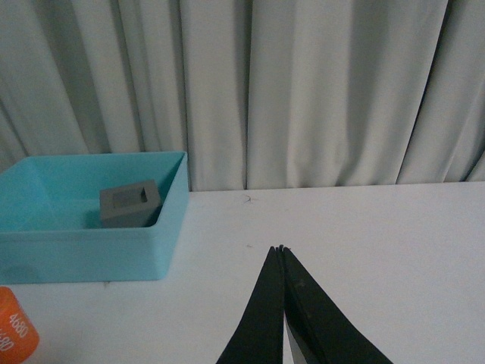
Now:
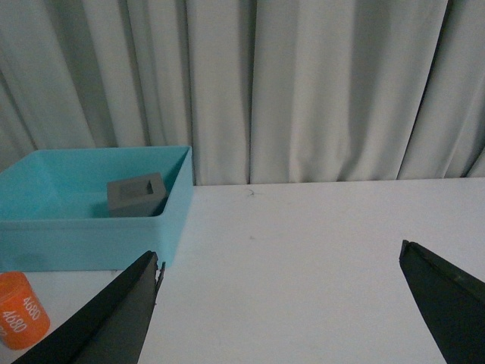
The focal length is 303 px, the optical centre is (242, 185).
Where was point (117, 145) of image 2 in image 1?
[111, 150]
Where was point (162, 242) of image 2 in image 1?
[156, 252]
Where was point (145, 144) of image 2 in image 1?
[139, 149]
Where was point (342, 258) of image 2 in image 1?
[341, 267]
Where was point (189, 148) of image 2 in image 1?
[184, 153]
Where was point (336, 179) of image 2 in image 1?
[335, 184]
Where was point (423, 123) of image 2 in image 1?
[422, 127]
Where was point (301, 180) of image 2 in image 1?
[299, 185]
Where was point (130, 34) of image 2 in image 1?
[123, 38]
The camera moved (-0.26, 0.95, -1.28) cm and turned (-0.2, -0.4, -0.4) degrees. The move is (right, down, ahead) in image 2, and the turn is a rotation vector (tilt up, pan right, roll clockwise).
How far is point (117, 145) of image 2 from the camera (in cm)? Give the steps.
In image 1: (111, 150)
Lens distortion: small
With the camera's turn undone = (111, 150) rotated by (0.2, 0.4, 0.4) degrees = (114, 148)
Shift in x = 114 − 117 = -3 px, too small to triangulate
Depth ≈ 59.5 cm
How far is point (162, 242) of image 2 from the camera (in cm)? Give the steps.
In image 1: (156, 252)
Lens distortion: small
With the camera's turn undone = (156, 252) rotated by (0.2, 0.4, 0.4) degrees = (158, 250)
Shift in y = 250 − 242 = 8 px, too small to triangulate
Depth ≈ 41.6 cm
